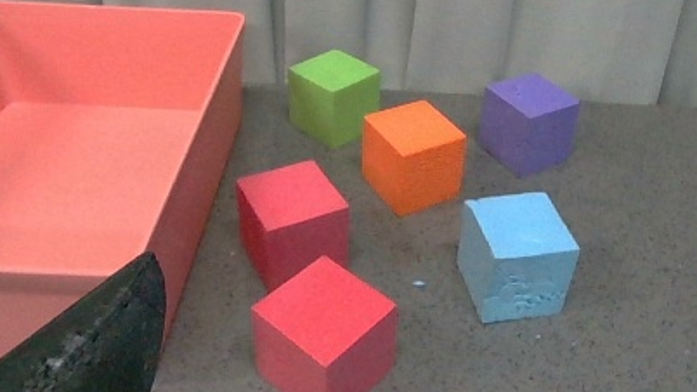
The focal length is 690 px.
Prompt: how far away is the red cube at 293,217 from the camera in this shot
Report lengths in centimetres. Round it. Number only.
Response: 45

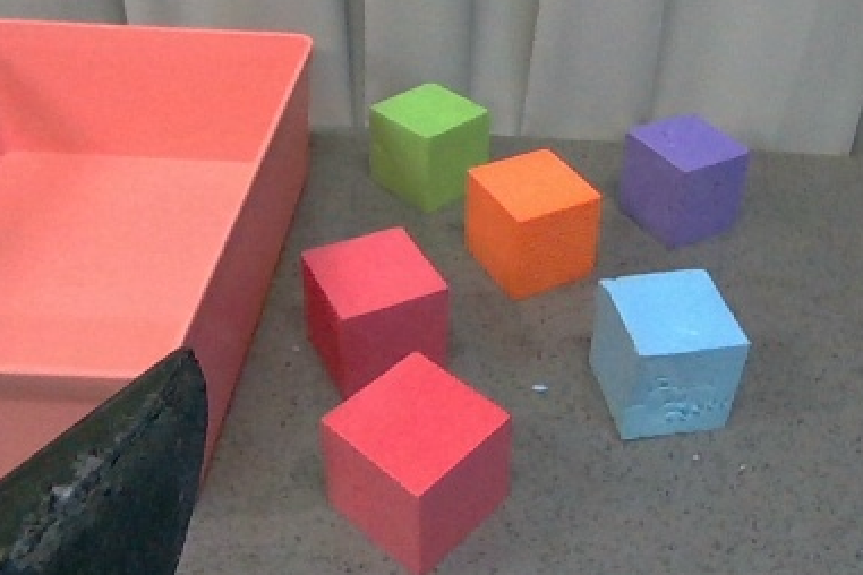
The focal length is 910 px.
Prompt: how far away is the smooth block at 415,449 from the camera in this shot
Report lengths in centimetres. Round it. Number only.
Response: 38

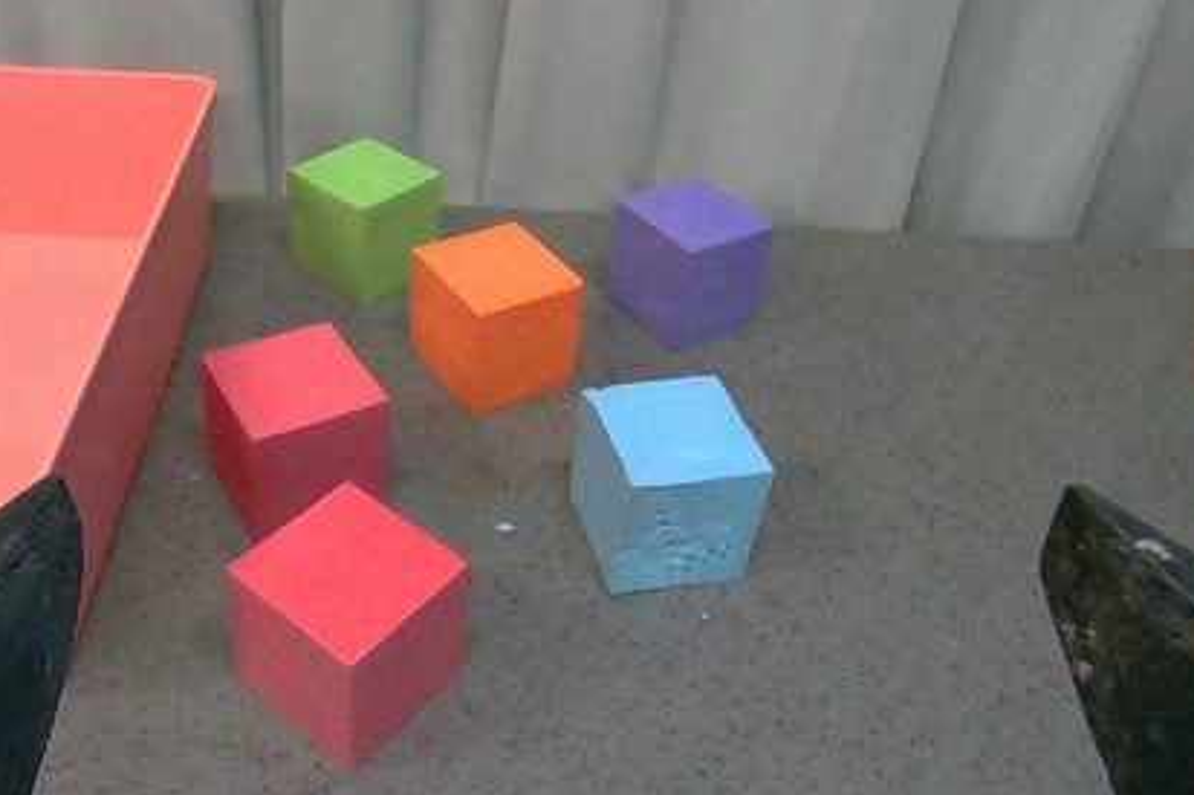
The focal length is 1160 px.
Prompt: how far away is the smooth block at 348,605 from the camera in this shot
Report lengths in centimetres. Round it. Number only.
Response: 37

